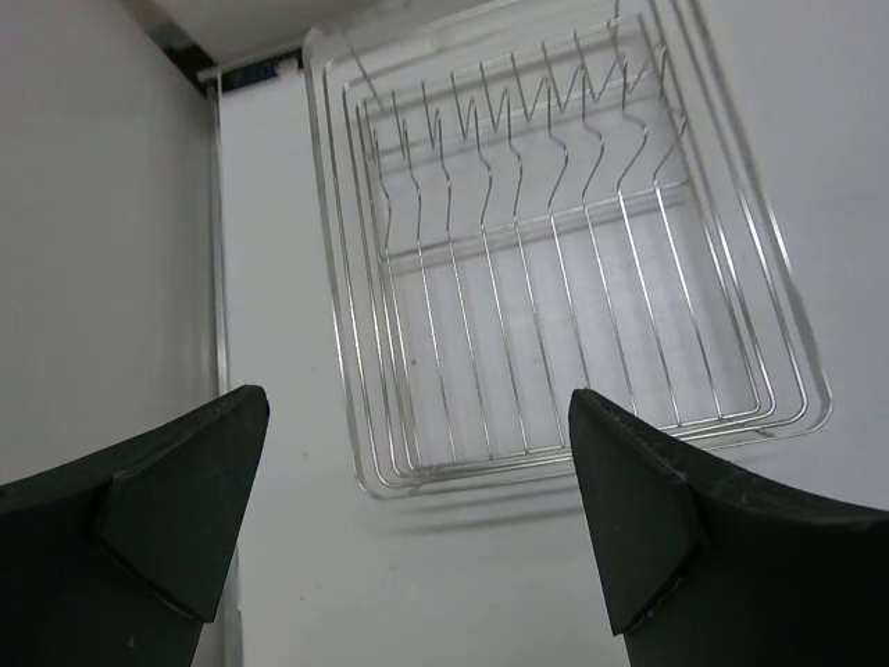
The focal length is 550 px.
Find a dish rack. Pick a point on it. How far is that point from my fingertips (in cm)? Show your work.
Where the fingertips would meet: pixel (414, 400), depth ≈ 14.9 cm
Dish rack: pixel (550, 225), depth ≈ 49.4 cm
Forward = object depth - fingertip depth = 49.4 - 14.9 = 34.5 cm
Right of the fingertips ≈ 11.1 cm
Down from the fingertips ≈ -11.9 cm
Straight-line distance = sqrt(forward^2 + right^2 + down^2) = sqrt(34.5^2 + 11.1^2 + (-11.9)^2) = 38.1 cm
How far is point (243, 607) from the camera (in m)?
0.505
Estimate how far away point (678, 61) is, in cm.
49.3
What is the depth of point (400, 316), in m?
0.517
